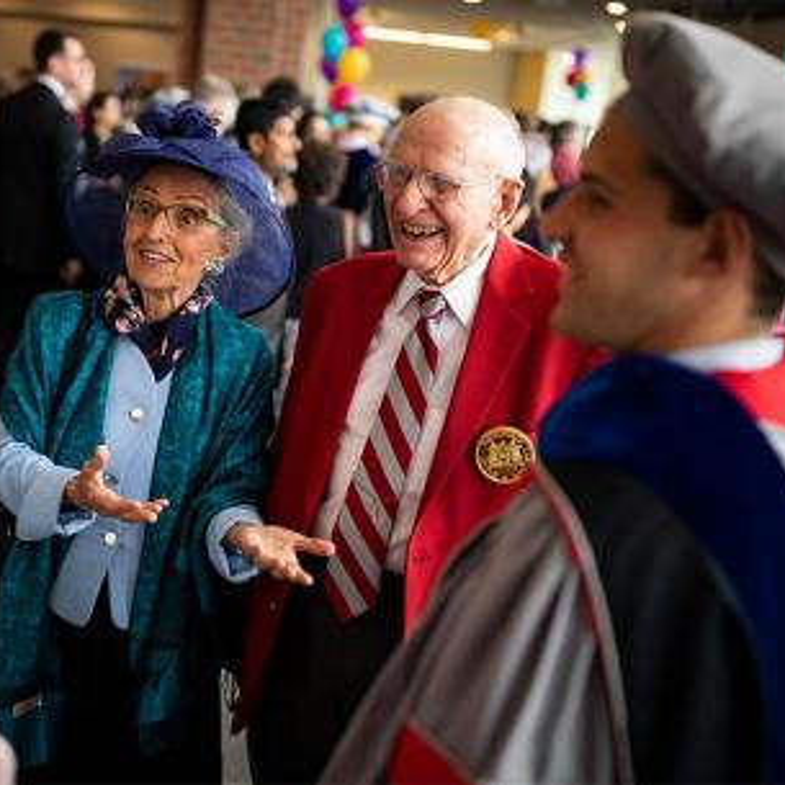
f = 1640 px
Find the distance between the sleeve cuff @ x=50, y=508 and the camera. around 2.36 m
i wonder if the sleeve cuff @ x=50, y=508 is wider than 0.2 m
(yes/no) no
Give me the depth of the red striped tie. around 2.42 m
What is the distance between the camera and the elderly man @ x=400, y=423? around 2.41 m
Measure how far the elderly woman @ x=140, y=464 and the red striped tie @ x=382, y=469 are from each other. around 0.37 m
